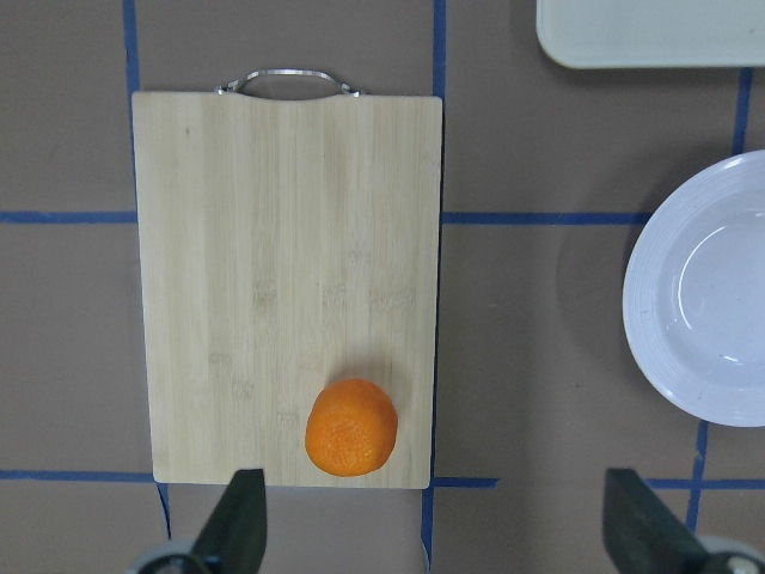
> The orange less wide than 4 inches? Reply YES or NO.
YES.
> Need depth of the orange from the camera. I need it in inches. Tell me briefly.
Estimated at 16.3 inches.
